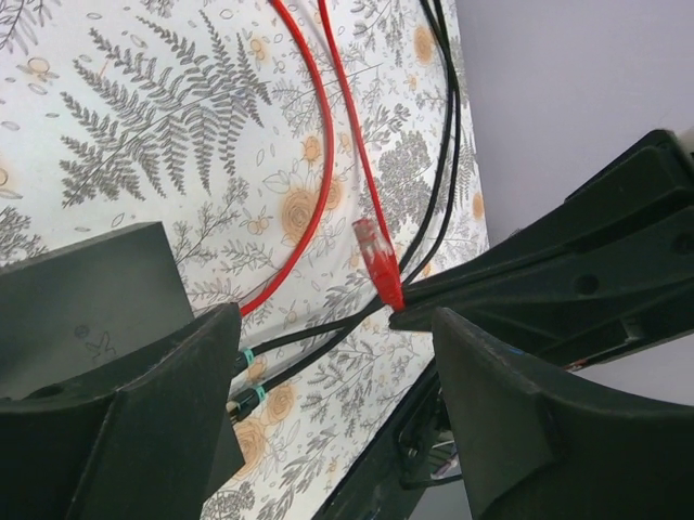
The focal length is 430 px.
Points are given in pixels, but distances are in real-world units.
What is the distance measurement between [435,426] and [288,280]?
0.30m

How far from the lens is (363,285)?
0.40 m

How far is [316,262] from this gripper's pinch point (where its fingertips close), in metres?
0.20

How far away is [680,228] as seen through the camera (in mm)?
143

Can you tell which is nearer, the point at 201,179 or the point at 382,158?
the point at 201,179

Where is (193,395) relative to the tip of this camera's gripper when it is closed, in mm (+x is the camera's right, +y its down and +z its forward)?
(-33, 13, -49)

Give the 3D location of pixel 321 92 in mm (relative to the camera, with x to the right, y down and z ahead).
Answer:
(-14, -137, 340)

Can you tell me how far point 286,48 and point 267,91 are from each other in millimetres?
42

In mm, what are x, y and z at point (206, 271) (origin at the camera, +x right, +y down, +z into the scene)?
(-83, 5, 267)

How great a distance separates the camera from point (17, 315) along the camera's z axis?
17.0 centimetres

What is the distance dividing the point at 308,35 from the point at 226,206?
16.0 cm

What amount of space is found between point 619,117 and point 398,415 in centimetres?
45.9

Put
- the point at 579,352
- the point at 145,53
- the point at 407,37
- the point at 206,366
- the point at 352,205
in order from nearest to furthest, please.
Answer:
the point at 206,366 < the point at 579,352 < the point at 145,53 < the point at 352,205 < the point at 407,37

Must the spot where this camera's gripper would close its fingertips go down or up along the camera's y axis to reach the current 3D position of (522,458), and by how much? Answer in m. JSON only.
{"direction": "down", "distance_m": 0.017}

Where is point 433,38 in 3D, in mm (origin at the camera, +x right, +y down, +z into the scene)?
(110, -263, 492)

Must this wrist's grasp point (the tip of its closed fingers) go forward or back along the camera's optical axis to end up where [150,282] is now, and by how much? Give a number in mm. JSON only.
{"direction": "forward", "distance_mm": 63}

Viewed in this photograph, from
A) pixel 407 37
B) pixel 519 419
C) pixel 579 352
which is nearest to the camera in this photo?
pixel 519 419

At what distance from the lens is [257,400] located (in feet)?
0.92

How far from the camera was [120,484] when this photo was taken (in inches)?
2.69

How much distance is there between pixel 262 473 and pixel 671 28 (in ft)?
2.02

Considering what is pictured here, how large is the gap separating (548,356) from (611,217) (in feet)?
0.24

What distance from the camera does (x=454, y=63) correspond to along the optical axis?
0.54 metres

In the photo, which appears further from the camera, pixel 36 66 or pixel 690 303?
pixel 36 66

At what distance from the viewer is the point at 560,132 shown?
0.57 metres

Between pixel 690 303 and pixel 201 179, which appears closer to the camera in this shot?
pixel 690 303

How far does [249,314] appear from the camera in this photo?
0.29 meters

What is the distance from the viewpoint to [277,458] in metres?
0.32
